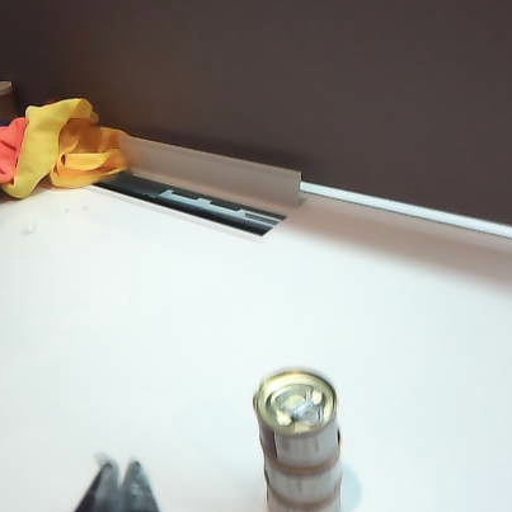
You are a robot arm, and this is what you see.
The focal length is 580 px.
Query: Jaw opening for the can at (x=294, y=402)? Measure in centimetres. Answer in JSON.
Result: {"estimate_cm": 4.8}
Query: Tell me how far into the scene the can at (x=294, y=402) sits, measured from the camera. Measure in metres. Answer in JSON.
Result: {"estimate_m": 0.377}
